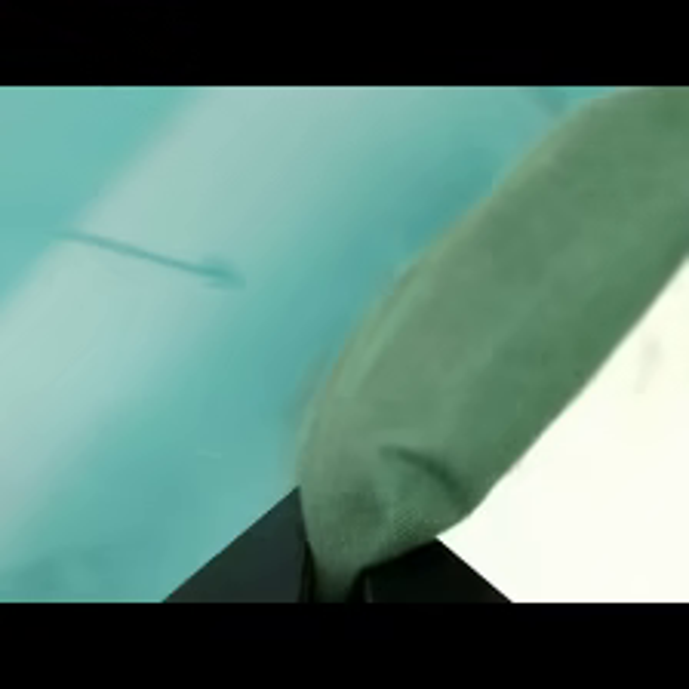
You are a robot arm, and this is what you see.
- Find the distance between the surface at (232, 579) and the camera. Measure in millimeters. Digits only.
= 136
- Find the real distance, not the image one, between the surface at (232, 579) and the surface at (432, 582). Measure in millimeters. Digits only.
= 38
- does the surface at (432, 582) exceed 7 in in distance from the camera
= No.
